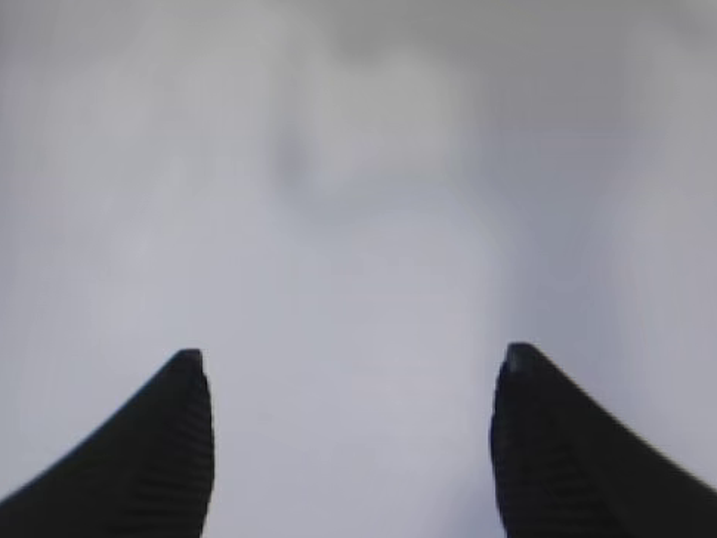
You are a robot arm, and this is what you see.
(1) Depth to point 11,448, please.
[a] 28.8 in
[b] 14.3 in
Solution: b
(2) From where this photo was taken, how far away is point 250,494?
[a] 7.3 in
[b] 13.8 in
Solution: b
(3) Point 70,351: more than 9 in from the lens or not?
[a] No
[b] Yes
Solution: b
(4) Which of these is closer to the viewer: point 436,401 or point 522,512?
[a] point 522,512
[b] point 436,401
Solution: a
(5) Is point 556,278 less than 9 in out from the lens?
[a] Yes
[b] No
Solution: b
